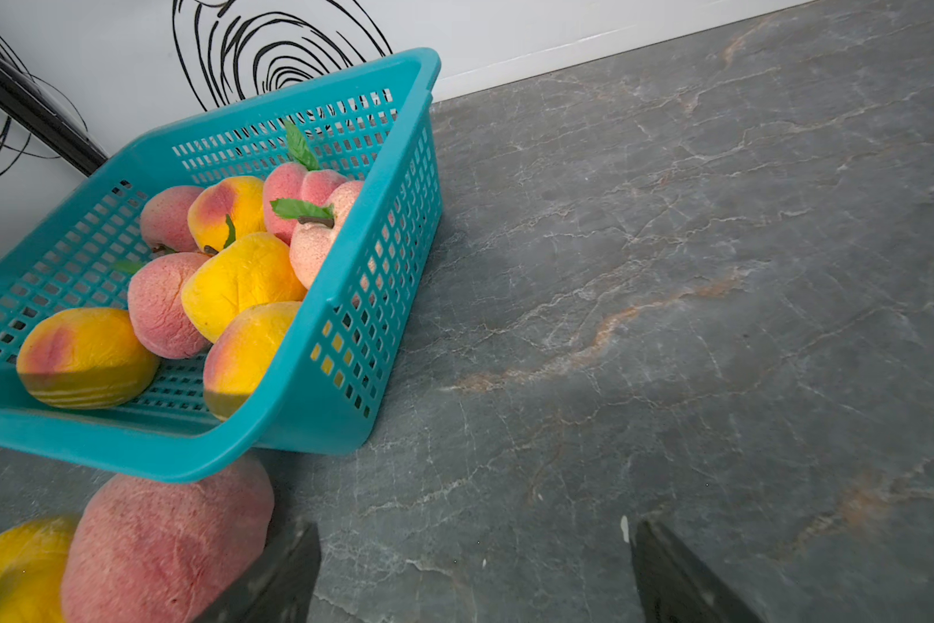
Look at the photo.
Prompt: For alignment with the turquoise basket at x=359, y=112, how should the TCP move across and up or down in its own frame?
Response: It's 95 mm left and 57 mm up in the gripper's frame.

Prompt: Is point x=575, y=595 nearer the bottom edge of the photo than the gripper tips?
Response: Yes.

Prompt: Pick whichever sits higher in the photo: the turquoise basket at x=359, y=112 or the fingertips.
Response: In the photo, the turquoise basket at x=359, y=112 appears higher than the fingertips.

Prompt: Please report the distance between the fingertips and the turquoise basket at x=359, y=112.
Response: The fingertips are 286 mm from the turquoise basket.

